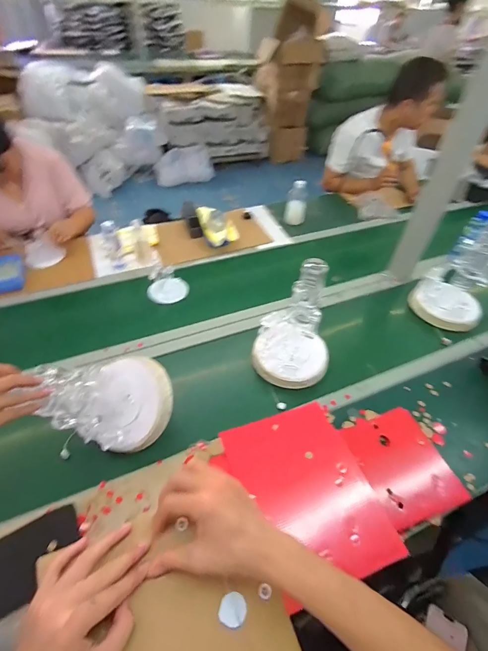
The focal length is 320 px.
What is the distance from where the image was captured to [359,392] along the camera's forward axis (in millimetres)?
902

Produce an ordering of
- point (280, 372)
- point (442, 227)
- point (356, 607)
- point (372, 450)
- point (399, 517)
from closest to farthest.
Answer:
point (356, 607), point (399, 517), point (372, 450), point (280, 372), point (442, 227)

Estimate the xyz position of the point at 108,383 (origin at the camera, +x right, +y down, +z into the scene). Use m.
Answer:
(-0.311, 0.132, 0.740)

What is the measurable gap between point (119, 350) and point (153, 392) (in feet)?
0.94

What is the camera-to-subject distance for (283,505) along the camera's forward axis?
23.28 inches

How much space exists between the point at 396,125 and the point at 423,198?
2.246ft

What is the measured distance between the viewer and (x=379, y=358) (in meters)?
1.08

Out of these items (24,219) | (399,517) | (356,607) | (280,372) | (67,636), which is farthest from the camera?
(24,219)

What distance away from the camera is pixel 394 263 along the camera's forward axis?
3.994 feet

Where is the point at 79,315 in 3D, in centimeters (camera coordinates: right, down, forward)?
(-59.2, -3.7, 116.3)

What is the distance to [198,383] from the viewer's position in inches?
37.47

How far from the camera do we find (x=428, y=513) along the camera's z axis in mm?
682

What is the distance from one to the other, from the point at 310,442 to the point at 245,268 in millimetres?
776

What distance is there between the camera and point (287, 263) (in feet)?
4.16

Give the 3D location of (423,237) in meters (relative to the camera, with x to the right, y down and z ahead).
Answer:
(0.628, -0.307, 1.131)

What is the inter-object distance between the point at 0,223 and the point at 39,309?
1.205 feet

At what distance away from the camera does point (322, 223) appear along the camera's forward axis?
1486mm

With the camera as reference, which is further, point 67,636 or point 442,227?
point 442,227

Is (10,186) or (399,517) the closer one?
(399,517)

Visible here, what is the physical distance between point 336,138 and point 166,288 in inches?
49.20

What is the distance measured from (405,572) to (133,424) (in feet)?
3.13

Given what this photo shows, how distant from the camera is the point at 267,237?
54.84 inches

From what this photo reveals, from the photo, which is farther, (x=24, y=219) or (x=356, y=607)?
(x=24, y=219)
